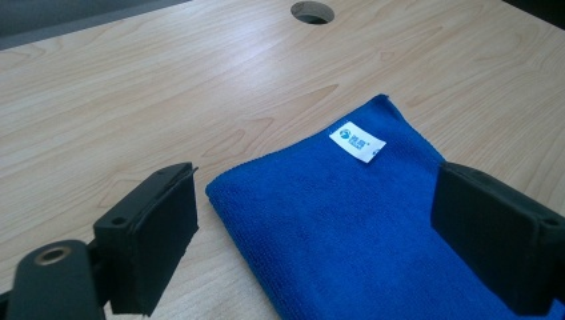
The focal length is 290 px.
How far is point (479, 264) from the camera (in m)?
0.079
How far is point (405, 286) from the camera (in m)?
0.160
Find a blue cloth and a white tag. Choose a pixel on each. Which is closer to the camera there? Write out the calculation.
Blue cloth: pixel (324, 212), depth ≈ 17.9 cm
White tag: pixel (357, 143), depth ≈ 20.6 cm
Comparison: 17.9 < 20.6
Answer: blue cloth
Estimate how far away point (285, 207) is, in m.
0.175
